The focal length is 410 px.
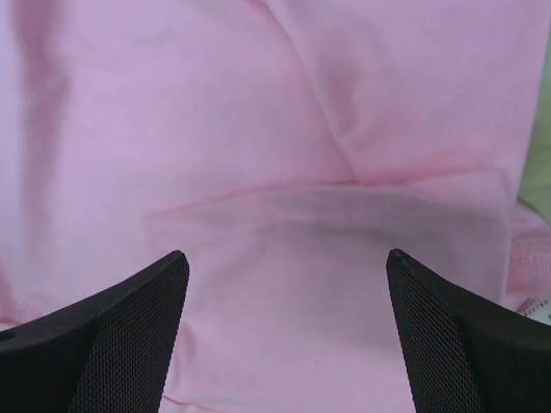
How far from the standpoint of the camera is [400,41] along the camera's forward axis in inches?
6.38

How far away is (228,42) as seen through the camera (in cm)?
18.7

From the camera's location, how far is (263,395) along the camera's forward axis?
0.235 m

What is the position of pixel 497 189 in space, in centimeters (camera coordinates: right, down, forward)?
(9.1, -0.7, 16.1)

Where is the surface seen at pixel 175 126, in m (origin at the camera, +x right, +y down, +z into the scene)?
(-0.050, -0.040, 0.208)

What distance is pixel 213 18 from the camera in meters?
0.186

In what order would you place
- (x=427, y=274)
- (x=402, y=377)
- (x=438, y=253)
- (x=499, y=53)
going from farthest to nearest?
(x=402, y=377)
(x=438, y=253)
(x=499, y=53)
(x=427, y=274)

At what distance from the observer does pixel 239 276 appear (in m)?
0.218

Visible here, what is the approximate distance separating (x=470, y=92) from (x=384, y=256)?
0.263 feet

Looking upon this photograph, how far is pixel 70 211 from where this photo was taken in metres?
0.248

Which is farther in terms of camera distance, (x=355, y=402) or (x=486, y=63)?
(x=355, y=402)

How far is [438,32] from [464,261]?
96 millimetres

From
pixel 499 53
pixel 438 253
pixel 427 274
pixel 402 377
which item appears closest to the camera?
pixel 427 274

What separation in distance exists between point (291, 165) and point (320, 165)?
1.4cm

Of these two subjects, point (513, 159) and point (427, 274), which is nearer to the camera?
point (427, 274)

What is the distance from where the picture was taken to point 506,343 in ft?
0.208

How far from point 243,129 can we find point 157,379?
0.117m

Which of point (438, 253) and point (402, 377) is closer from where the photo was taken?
point (438, 253)

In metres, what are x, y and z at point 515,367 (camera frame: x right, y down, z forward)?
(0.036, 0.024, 0.058)

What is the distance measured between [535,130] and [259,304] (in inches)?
6.00

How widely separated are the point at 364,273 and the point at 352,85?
0.086 m

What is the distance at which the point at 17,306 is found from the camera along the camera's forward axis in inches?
11.36

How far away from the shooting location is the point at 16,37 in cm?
22.8
